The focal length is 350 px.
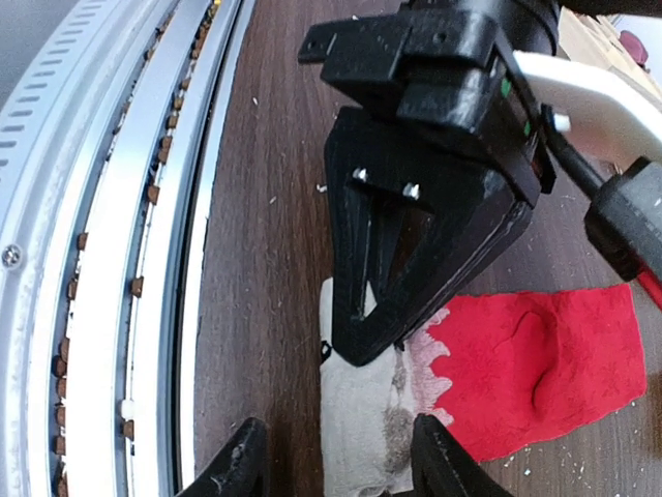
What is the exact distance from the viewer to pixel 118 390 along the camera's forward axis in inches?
4.24

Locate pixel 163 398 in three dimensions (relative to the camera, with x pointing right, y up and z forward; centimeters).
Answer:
(-6.4, -5.7, 11.3)

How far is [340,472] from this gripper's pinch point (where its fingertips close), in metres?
0.025

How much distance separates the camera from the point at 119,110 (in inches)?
5.98

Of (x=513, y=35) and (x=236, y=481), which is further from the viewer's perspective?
(x=513, y=35)

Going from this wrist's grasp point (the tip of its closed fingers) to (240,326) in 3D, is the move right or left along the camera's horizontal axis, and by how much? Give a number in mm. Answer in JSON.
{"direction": "left", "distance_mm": 38}

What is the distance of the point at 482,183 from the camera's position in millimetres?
81

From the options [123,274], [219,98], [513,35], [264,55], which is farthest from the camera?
[264,55]

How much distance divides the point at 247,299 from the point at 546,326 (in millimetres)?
148

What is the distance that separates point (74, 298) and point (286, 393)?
9.4cm

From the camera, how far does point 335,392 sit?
117 mm

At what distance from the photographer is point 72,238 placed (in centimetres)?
12.2

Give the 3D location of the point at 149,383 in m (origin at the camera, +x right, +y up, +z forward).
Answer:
(-0.069, -0.051, 0.112)

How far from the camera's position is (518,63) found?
0.244 feet

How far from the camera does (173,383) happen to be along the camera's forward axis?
0.386 ft

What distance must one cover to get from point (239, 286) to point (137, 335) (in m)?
0.046

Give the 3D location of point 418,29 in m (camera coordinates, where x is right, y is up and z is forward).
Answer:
(0.019, 0.050, 0.069)

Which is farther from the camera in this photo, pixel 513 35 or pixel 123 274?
pixel 123 274

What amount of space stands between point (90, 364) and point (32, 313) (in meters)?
0.035

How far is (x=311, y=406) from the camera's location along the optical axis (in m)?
0.125

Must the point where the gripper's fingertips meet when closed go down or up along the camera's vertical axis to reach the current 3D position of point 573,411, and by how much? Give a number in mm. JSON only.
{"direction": "down", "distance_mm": 35}

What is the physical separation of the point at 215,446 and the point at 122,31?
24.4 centimetres

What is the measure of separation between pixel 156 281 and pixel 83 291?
33mm

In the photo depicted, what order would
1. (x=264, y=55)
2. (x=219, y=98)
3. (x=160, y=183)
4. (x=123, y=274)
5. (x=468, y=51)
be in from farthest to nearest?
(x=264, y=55), (x=219, y=98), (x=160, y=183), (x=123, y=274), (x=468, y=51)

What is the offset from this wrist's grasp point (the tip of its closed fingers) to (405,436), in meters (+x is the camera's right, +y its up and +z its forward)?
(0.022, -0.009, 0.013)

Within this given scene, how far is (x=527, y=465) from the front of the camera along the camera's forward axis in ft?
0.443

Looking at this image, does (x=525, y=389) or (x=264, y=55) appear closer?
(x=525, y=389)
